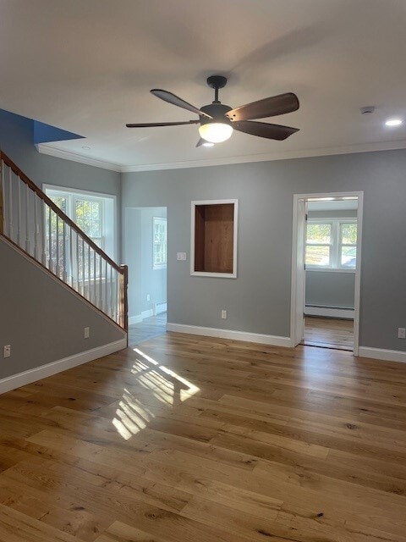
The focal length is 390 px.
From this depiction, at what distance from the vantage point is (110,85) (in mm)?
2994

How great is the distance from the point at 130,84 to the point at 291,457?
9.63 ft

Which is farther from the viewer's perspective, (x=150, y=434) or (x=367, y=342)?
(x=367, y=342)

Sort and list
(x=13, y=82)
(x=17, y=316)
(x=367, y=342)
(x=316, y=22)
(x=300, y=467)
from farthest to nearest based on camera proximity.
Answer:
(x=367, y=342)
(x=17, y=316)
(x=13, y=82)
(x=300, y=467)
(x=316, y=22)

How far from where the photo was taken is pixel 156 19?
2107 mm

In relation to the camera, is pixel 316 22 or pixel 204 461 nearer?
pixel 316 22

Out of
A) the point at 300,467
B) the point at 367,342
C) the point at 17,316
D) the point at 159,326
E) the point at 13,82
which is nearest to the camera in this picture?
the point at 300,467

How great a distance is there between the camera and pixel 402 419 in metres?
3.21

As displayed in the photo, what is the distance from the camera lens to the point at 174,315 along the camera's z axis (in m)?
6.25

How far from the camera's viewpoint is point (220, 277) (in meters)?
5.84

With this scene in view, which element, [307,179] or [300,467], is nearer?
[300,467]

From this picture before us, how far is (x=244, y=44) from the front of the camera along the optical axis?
2355 mm

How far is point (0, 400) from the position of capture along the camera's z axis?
11.3ft

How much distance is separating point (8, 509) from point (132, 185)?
519 centimetres

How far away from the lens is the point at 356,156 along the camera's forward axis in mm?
4852

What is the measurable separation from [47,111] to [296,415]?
3506mm

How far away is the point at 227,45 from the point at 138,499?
2691 millimetres

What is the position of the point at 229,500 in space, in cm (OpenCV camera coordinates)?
(15, 128, 218)

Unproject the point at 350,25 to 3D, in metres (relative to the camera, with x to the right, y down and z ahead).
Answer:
(0.82, -1.36, 2.16)

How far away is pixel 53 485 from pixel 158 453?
679 mm

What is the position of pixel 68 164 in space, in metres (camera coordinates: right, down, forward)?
(-1.92, -1.51, 5.54)

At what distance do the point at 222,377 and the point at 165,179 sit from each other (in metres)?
3.39

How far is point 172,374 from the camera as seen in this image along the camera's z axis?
4.22 m
